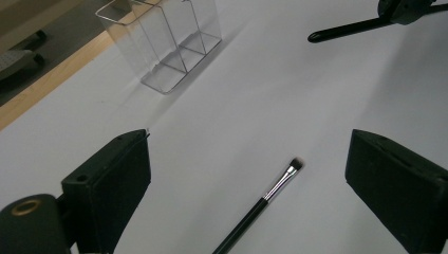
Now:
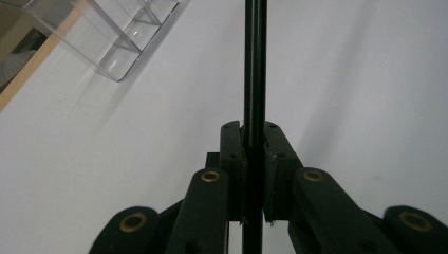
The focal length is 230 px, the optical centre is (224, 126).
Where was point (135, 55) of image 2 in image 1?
[181, 75]
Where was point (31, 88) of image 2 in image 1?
[70, 86]
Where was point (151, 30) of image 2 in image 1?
[196, 57]
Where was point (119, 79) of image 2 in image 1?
[165, 92]
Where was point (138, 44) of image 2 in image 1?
[186, 66]
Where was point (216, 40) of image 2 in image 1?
[254, 75]
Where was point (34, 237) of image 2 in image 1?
hidden
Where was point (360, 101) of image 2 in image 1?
hidden
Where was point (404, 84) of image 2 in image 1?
[399, 129]
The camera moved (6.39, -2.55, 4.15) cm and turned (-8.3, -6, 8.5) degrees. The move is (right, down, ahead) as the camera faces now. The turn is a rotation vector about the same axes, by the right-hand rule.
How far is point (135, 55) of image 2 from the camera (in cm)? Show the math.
In image 1: (181, 75)
Lens distortion: small
Corrected for the turn = (181, 75) rotated by (8.3, 6, -8.5) degrees = (195, 45)
Shift in x = 195 - 135 = 60 px
Pixels from centre = 195 - 224 = -29 px
Depth = (focal length * move right - pixels from centre * move ahead) / shift = (230 * 6.39 - (-29) * 4.15) / 60 = (1469.7 - (-120.35)) / 60 = 1590.05 / 60 = 26.5 cm
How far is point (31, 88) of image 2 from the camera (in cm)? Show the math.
In image 1: (70, 86)
Lens distortion: small
Corrected for the turn = (70, 86) rotated by (8.3, 6, -8.5) degrees = (93, 75)
Shift in x = 93 - 31 = 62 px
Pixels from centre = 93 - 224 = -131 px
Depth = (focal length * move right - pixels from centre * move ahead) / shift = (230 * 6.39 - (-131) * 4.15) / 62 = (1469.7 - (-543.65)) / 62 = 2013.35 / 62 = 32.5 cm
